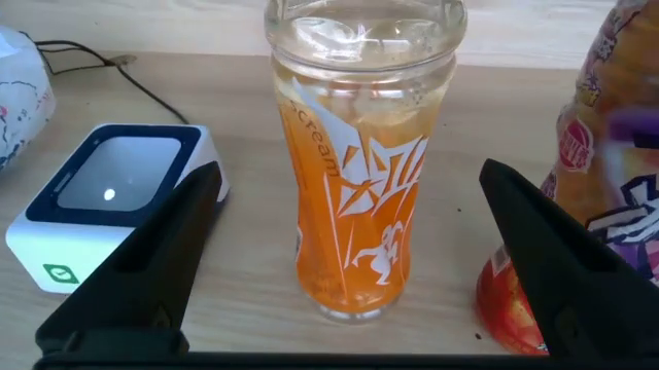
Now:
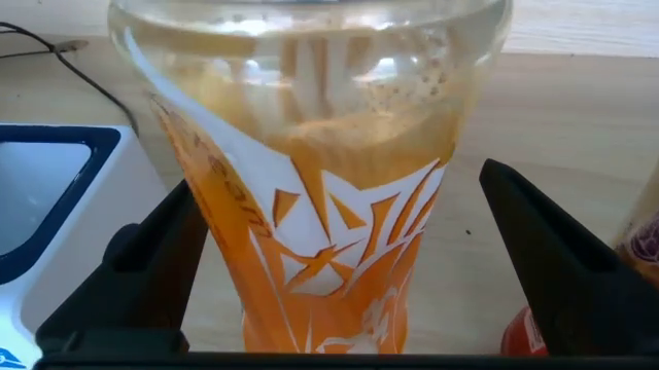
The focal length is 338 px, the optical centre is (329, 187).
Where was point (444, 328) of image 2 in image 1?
[436, 274]
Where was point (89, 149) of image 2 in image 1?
[179, 142]
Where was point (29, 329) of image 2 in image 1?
hidden
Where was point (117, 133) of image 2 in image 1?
[198, 130]
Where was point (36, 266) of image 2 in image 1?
hidden
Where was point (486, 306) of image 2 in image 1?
[468, 260]
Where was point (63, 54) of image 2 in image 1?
[122, 68]
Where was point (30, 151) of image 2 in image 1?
[137, 143]
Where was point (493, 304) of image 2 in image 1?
[474, 259]
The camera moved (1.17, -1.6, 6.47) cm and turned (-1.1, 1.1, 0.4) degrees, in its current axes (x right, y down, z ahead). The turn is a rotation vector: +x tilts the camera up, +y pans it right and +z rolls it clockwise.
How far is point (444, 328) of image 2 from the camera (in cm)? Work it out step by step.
Same point in image 1: (436, 274)
Lens distortion: small
Without the rotation = (436, 274) rotated by (1.1, -1.1, -0.4) degrees = (429, 266)
Disparity in y = 266 - 328 = -62 px
Pixels from centre = 266 - 187 = 79 px
Depth = (focal length * move down - pixels from centre * move ahead) / disparity = (338 * (-1.6) - 79 * 6.47) / (-62) = (-540.8 - 511.13) / (-62) = -1051.93 / (-62) = 17.0 cm
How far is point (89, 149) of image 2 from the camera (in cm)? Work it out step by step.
Same point in image 1: (179, 142)
Lens distortion: small
Without the rotation = (179, 142) rotated by (1.1, -1.1, -0.4) degrees = (170, 136)
Disparity in x = 170 - 89 = 81 px
Pixels from centre = 170 - 329 = -159 px
Depth = (focal length * move right - pixels from centre * move ahead) / disparity = (338 * 1.17 - (-159) * 6.47) / 81 = (395.46 - (-1028.73)) / 81 = 1424.19 / 81 = 17.6 cm
